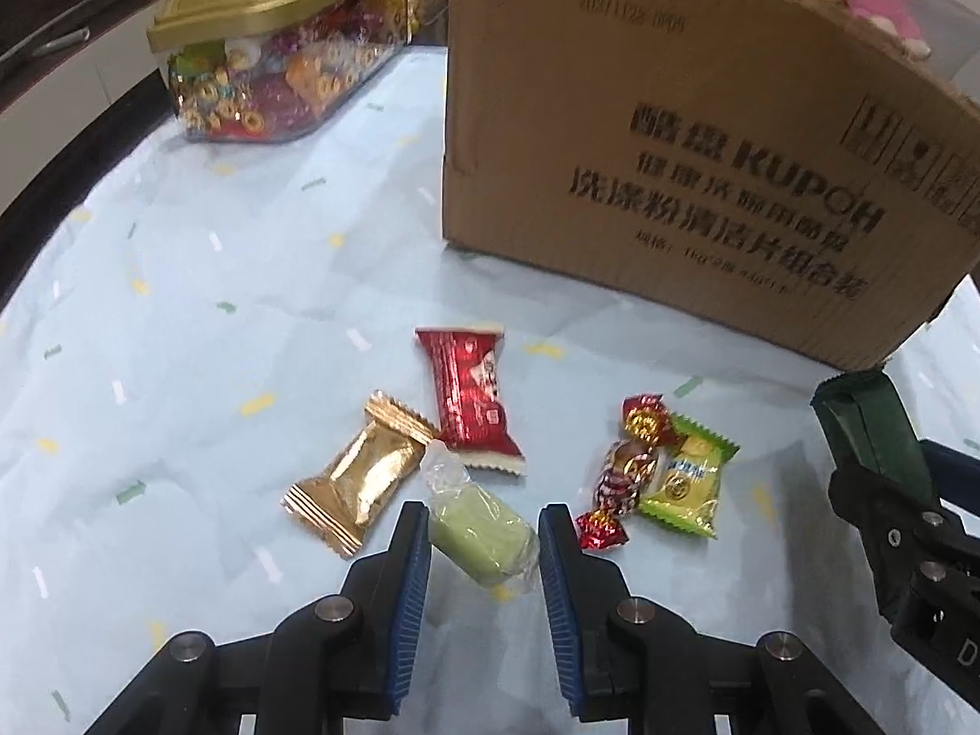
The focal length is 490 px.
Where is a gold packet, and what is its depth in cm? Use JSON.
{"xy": [344, 497], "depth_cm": 15.3}
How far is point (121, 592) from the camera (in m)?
0.135
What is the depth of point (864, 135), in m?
0.110
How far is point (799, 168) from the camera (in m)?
0.132
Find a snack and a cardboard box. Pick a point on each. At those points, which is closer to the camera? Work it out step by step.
Snack: at (473, 421), depth ~ 16.5 cm
Cardboard box: at (670, 124), depth ~ 13.9 cm
Compare the depths: 13.9 < 16.5
Closer to the camera: cardboard box
